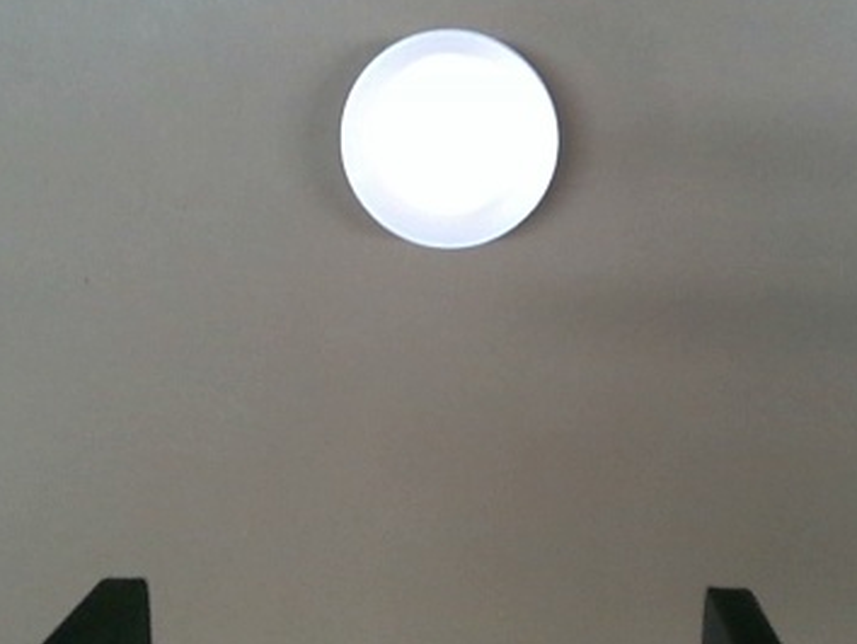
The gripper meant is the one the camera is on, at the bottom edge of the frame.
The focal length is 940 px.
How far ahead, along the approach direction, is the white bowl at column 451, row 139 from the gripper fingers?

Around 404 millimetres forward.

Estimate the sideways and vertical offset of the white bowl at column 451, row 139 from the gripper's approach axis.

Go 11 millimetres left and 114 millimetres up.

